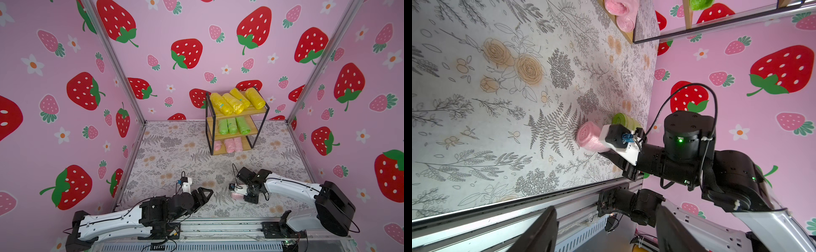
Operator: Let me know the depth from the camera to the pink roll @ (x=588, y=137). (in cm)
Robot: 28 centimeters
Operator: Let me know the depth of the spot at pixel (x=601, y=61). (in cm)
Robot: 35 centimeters
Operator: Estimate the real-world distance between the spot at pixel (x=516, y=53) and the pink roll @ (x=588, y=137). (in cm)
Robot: 17 centimeters
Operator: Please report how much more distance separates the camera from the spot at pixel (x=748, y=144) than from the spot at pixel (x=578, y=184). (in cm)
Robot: 21 centimeters
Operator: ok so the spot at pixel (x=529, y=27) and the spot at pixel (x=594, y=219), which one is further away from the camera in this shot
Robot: the spot at pixel (x=594, y=219)
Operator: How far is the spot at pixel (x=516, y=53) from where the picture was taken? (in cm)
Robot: 19 centimeters
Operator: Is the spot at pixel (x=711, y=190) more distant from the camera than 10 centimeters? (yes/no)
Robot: yes
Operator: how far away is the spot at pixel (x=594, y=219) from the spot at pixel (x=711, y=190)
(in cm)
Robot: 29 centimeters
